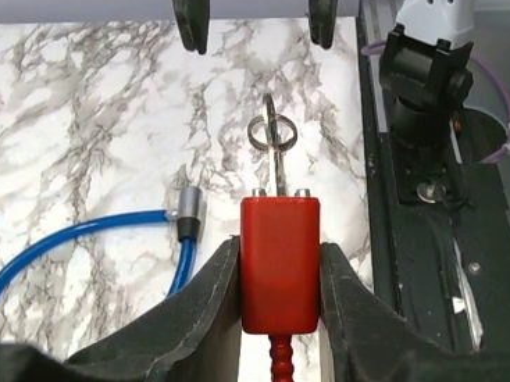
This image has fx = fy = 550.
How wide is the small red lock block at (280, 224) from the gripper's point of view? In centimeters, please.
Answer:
1.7 centimeters
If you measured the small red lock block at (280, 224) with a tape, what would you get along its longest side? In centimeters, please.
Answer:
3.0 centimeters
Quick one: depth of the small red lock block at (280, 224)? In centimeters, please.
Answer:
11.9 centimeters
